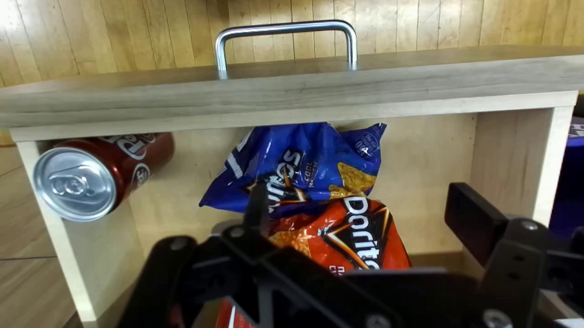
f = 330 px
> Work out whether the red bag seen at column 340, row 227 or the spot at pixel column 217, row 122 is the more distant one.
The red bag seen at column 340, row 227.
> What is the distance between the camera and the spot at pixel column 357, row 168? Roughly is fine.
0.27 meters.
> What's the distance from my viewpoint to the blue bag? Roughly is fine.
0.27 meters.
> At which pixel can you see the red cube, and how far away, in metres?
I don't see a red cube.
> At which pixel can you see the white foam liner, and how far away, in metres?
I can't tell, because I don't see any white foam liner.
